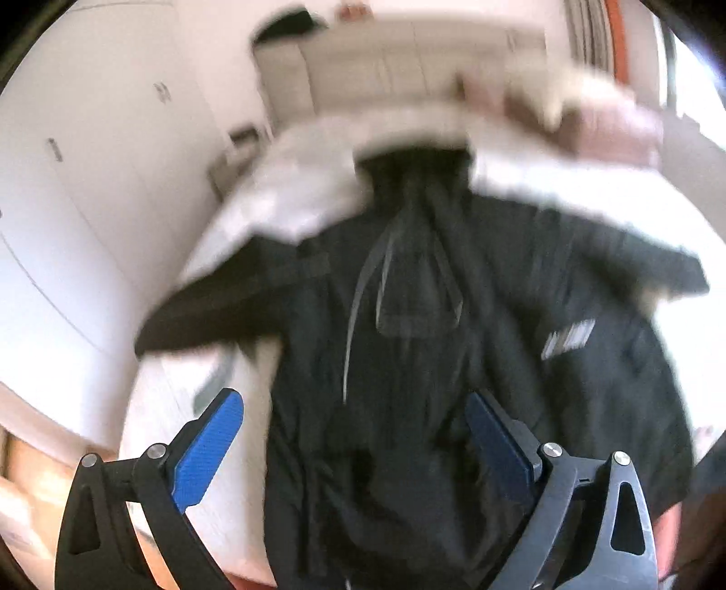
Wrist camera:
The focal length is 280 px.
how far past point (129,409) is point (341,79), depth-wise
Give it in inches. Number only.
33.1
I'd like the distance from the camera to point (285,420). Give it in inches. Number only.
10.8
the depth at point (504,337), in inches? Number only.
11.6
Point (129,212) vs point (424,535): how much deeper into the scene is the first, in inches? Number only.
27.3
point (544,124) further than 16 in from cam
Yes.
